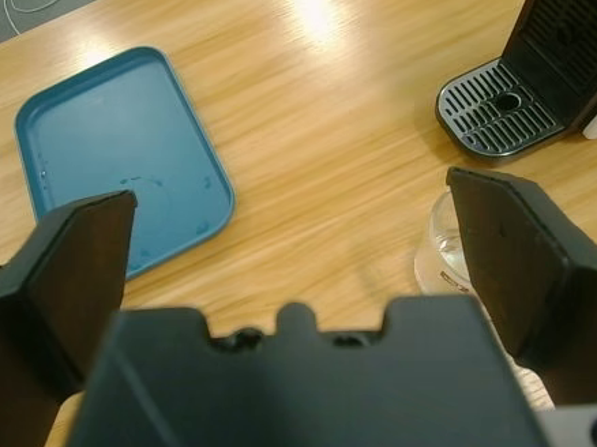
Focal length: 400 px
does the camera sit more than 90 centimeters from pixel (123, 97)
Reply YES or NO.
NO
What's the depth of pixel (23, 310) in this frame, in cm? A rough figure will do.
Somewhere near 7 centimeters.
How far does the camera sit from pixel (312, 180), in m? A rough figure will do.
Close to 0.36 meters.
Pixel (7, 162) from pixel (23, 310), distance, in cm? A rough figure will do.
Just about 42 centimeters.
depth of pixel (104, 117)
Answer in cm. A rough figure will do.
About 41 centimeters from the camera.
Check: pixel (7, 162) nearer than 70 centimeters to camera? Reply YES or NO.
YES
